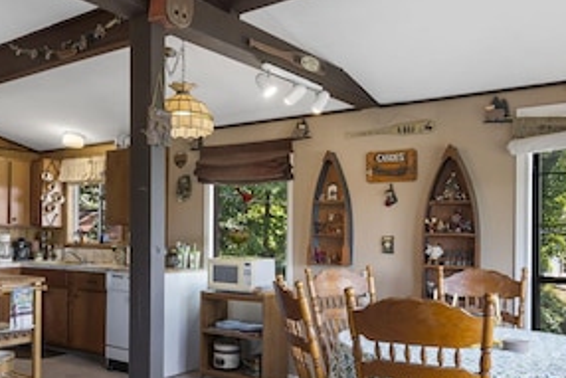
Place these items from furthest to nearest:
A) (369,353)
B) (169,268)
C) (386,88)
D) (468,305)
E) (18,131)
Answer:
(18,131)
(169,268)
(386,88)
(468,305)
(369,353)

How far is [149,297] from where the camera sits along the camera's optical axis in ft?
8.72

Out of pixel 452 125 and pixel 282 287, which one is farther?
pixel 452 125

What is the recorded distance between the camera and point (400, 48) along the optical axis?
3896mm

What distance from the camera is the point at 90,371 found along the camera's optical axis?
201 inches

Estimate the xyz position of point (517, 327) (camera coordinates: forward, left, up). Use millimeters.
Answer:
(3383, -1254, -766)

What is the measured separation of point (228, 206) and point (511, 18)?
3080mm

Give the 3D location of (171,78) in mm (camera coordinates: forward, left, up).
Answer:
(4481, 868, 833)

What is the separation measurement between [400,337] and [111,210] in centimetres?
428

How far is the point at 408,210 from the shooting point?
4711mm

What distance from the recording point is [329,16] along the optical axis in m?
3.53

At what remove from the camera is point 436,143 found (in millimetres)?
4615

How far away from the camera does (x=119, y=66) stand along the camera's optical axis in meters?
4.58

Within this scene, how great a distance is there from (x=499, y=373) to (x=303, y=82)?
2.16m

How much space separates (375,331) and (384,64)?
2374 millimetres

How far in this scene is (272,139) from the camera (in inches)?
212

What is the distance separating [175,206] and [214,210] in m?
0.46

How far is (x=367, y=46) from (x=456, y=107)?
1030 millimetres

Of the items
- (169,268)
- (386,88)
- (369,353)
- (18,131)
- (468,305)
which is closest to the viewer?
(369,353)

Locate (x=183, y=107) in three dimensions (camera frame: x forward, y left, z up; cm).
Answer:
(326, 57, 44)

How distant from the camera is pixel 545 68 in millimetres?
4030

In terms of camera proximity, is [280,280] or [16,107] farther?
[16,107]

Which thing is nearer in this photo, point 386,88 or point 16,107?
point 386,88
